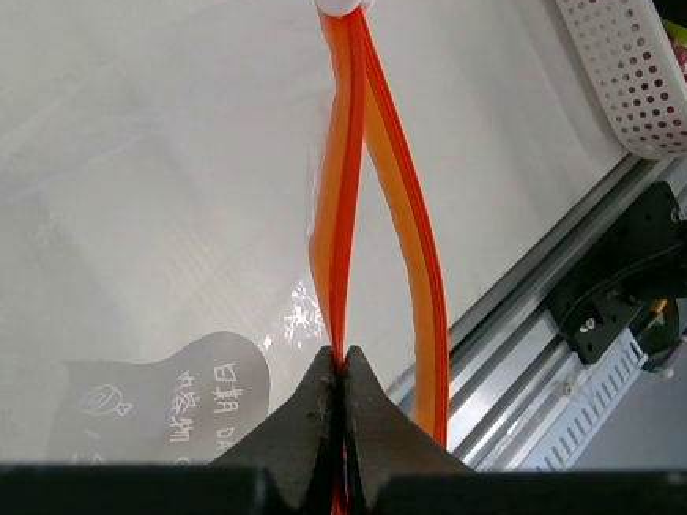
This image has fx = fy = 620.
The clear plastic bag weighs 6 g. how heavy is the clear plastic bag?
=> The clear plastic bag weighs 6 g.
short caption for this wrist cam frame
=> Gripper at a clear zip bag's seal
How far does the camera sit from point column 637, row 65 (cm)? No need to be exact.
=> The camera is 48 cm from point column 637, row 65.
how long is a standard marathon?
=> A marathon is about 42.2 km long.
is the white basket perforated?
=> Yes, it has holes
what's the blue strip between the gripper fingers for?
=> The strip at the fingers is orange-red, not blue, and it looks like the zip seal of a clear bag.
